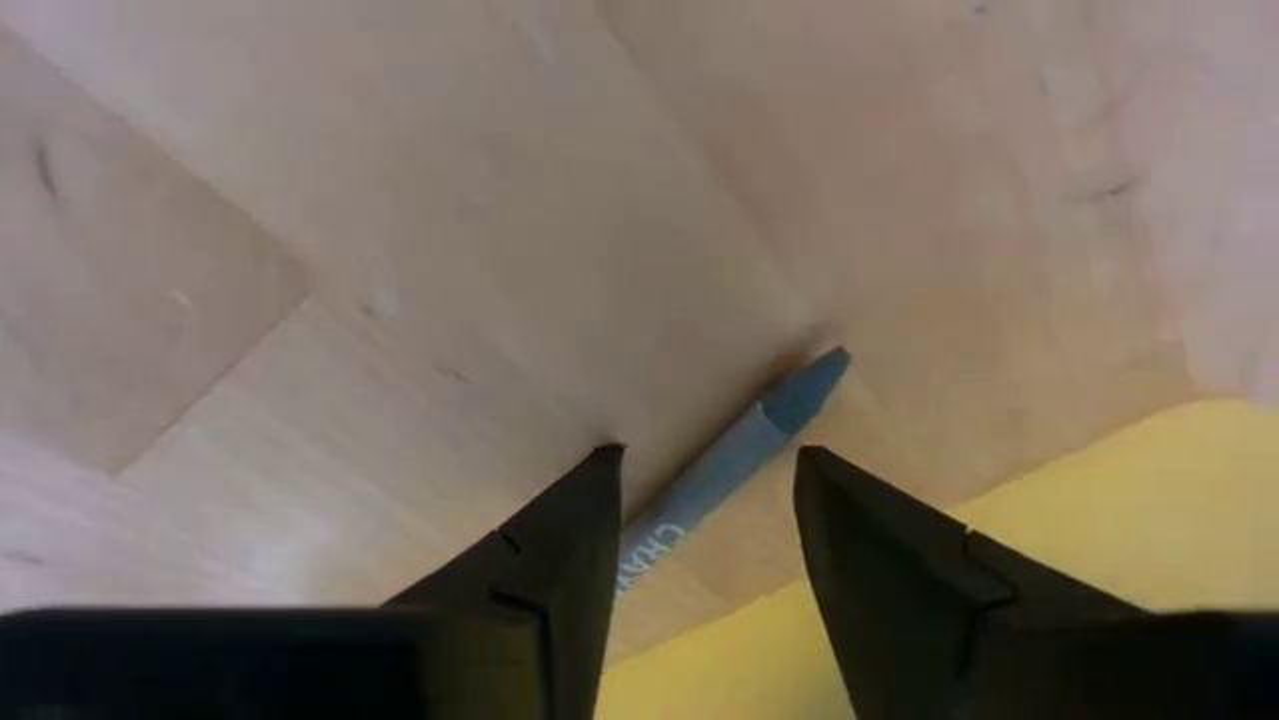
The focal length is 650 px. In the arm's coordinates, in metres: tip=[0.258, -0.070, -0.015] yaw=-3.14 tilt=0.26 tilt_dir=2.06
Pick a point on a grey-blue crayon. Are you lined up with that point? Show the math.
Grey-blue crayon: pixel (750, 437)
Spot straight below the gripper: (706, 474)
Gap right in the image ~ 0.005 m
Gap up in the image ~ 0.011 m
Image right, in the arm's axes = (cos(yaw), sin(yaw)) = (cos(-3.14), sin(-3.14)) = (-1.000, -0.002)
Image up, in the arm's axes = (-sin(yaw), cos(yaw)) = (0.002, -1.000)
Move = gap right * image right + gap up * image up = 0.005 * (-1.000, -0.002) + 0.011 * (0.002, -1.000) = (-0.005, -0.011) m
Target = tip + move = (0.258, -0.070) + (-0.005, -0.011) = (0.253, -0.081) m
Distance to move = sqrt((-0.005)**2 + (-0.011)**2) = 0.012 m
Lined up (within 0.02 m)? 0.012 < 0.02, so yes
